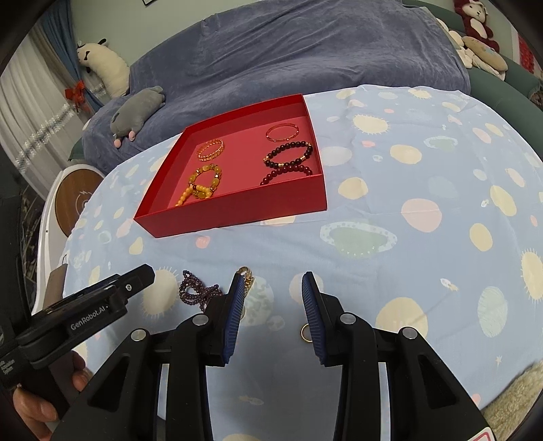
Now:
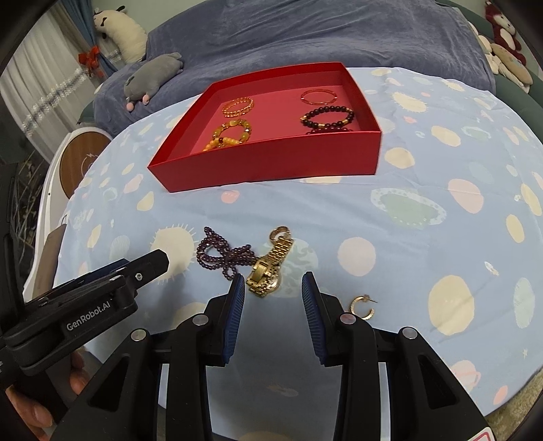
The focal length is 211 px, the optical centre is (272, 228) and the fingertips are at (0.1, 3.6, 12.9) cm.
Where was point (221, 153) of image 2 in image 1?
[193, 206]
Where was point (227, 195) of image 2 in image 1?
[200, 241]
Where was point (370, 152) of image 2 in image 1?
[318, 192]
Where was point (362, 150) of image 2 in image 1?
[311, 191]
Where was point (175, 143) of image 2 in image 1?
[156, 193]
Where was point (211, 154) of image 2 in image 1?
[185, 208]
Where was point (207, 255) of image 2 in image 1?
[187, 293]
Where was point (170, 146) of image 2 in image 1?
[152, 196]
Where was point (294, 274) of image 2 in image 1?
[255, 306]
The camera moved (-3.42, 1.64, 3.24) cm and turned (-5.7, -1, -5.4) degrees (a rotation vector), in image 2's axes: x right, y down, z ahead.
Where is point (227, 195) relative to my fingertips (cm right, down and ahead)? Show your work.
Same point in image 1: (200, 241)
Lens distortion: too large to triangulate
Estimated depth ≈ 20.8 cm
Right of the camera ≈ -4.6 cm
Down from the camera ≈ -3.4 cm
From the fingertips = (right, down, depth) - fingertips = (-4.6, -3.4, 20.8) - (0.1, 3.6, 12.9) = (-4.7, -7.0, 7.9) cm
Between the fingers? no
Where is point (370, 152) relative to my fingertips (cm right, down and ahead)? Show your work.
Same point in image 1: (318, 192)
Lens distortion: too large to triangulate
Estimated depth ≈ 15.7 cm
Right of the camera ≈ 8.3 cm
Down from the camera ≈ -6.5 cm
From the fingertips = (right, down, depth) - fingertips = (8.3, -6.5, 15.7) - (0.1, 3.6, 12.9) = (8.2, -10.1, 2.8) cm
Between the fingers? no
